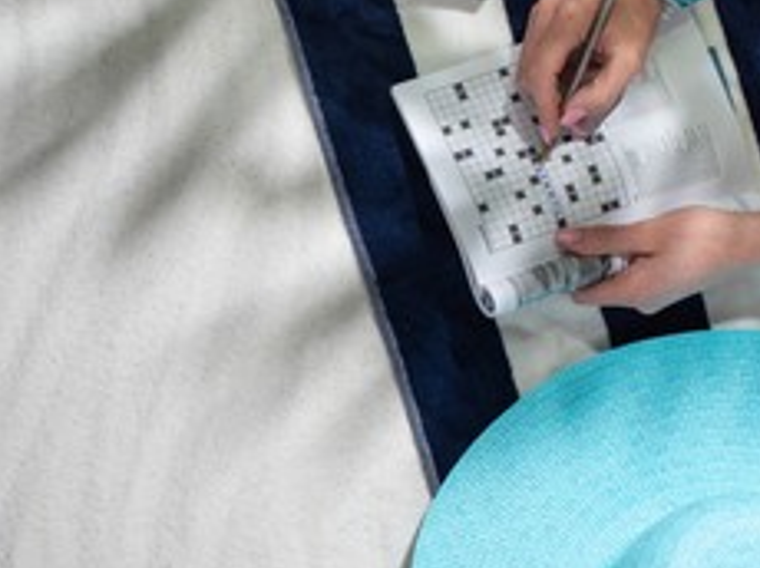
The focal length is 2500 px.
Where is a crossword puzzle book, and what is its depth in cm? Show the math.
Pixel: (579, 173)
Endpoints: (437, 196), (741, 123)
Size in the image = sqrt((741 - 437)^2 + (196 - 123)^2) = 313 px
Actual size ≈ 20.1 cm
Depth = focal length * actual size / size in the image = 2500 * 20.1 / 313 = 160.5 cm
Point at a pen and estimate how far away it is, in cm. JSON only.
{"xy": [589, 41], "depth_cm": 152.2}
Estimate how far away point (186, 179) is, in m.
1.650
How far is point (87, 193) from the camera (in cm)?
164.8
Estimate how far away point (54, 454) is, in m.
1.638
